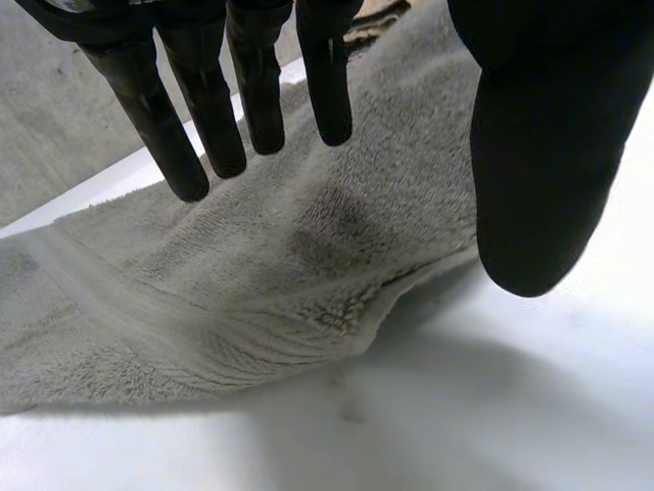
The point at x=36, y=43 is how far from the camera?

Its depth is about 0.581 m.

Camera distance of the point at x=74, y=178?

Somewhere near 0.647 m.

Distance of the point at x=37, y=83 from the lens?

It's roughly 0.591 m from the lens.

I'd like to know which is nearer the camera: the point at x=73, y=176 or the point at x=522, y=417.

The point at x=522, y=417, by the look of it.

